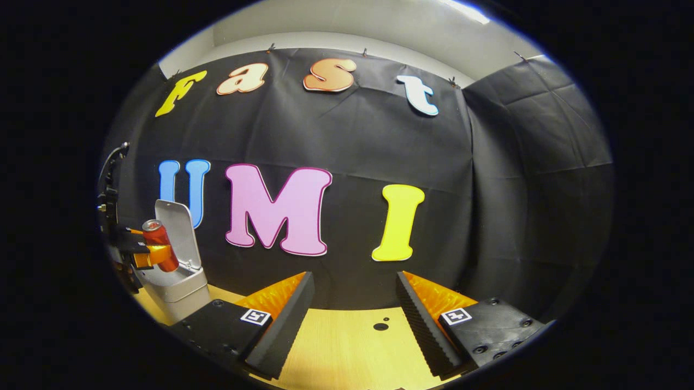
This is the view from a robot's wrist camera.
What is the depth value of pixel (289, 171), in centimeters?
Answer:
It's 52 cm away.
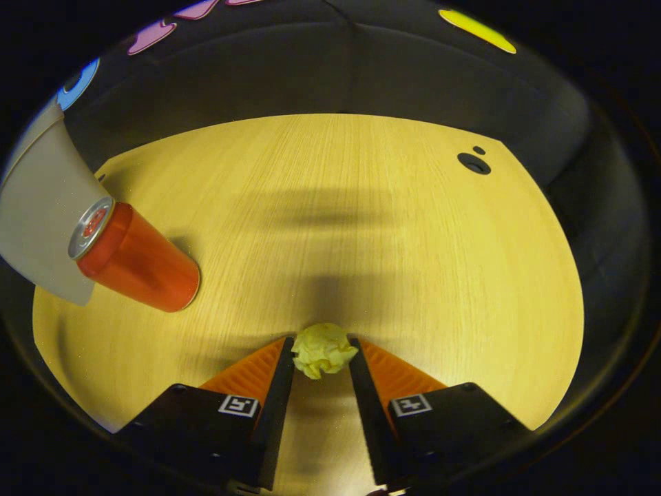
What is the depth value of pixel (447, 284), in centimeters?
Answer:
It's 17 cm away.
